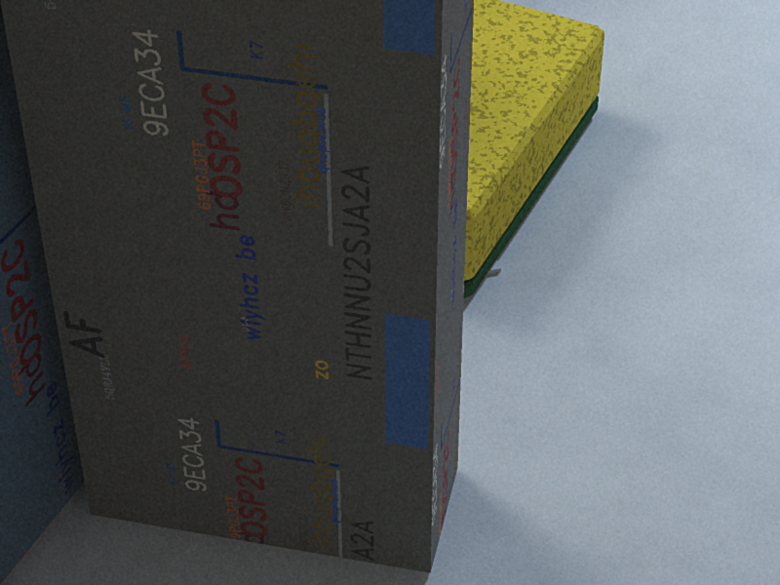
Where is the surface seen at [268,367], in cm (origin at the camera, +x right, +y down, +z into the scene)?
(-2.8, 1.7, 41.8)

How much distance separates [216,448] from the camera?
441 millimetres

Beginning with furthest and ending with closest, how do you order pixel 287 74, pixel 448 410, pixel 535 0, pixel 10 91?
pixel 535 0
pixel 448 410
pixel 10 91
pixel 287 74

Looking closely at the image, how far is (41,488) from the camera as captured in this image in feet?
1.496

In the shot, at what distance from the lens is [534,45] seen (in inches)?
22.50

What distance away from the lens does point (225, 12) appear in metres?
0.353

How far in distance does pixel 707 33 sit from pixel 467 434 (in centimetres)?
21.6

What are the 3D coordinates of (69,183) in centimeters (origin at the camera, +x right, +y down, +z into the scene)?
(-7.0, -2.4, 39.3)

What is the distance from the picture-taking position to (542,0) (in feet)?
2.142

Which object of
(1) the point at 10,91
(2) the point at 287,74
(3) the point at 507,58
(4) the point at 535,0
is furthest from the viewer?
(4) the point at 535,0

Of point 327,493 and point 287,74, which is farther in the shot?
point 327,493

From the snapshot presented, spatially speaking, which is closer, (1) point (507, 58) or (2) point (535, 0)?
(1) point (507, 58)

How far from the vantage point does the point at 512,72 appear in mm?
560

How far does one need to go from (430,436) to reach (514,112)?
155 millimetres

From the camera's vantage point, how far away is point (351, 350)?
0.408 m

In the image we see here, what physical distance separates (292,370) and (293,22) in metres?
0.097

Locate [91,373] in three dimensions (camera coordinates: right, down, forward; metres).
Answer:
(-0.072, 0.020, 0.433)

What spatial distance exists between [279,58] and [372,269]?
5.6 centimetres

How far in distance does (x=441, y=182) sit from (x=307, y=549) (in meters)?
0.128

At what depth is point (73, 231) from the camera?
15.83 inches

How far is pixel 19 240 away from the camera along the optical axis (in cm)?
41.1
